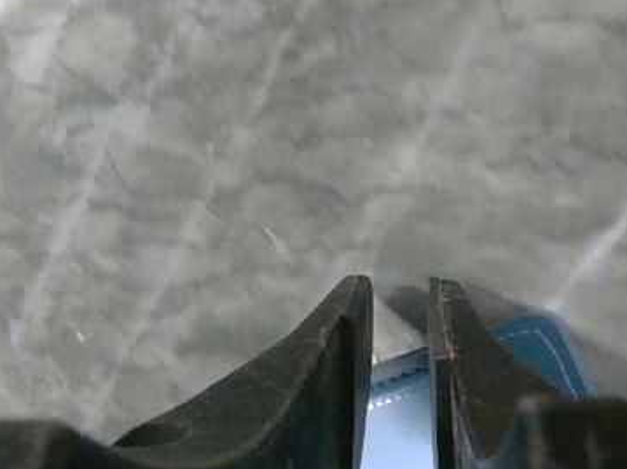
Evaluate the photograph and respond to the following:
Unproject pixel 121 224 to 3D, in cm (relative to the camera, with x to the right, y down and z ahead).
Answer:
(-4.4, -0.3, 18.5)

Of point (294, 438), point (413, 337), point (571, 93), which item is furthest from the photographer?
point (413, 337)

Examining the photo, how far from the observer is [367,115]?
0.15 m

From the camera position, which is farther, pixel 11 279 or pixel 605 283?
pixel 11 279

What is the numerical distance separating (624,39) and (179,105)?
0.311 ft

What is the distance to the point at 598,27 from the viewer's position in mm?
126

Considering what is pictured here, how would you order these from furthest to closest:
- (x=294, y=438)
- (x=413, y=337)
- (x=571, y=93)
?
(x=413, y=337)
(x=571, y=93)
(x=294, y=438)

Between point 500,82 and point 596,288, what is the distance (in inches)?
1.68

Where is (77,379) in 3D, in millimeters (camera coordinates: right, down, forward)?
(-58, 36, 203)

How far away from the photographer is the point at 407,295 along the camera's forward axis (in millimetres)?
155

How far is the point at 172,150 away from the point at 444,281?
0.07 m

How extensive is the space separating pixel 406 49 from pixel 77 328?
0.363 feet

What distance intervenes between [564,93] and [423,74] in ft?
0.09

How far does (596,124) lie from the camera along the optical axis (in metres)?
0.13

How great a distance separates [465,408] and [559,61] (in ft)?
0.25

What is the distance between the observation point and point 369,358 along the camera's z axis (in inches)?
5.78

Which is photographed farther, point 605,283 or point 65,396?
point 65,396

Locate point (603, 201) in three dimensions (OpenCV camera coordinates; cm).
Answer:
(5.3, -0.6, 13.3)

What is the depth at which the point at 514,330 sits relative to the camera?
0.15m

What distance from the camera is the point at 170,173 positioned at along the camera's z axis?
176 mm

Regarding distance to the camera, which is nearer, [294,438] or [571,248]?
[294,438]

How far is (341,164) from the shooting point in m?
0.16

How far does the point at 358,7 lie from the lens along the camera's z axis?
14.6 centimetres
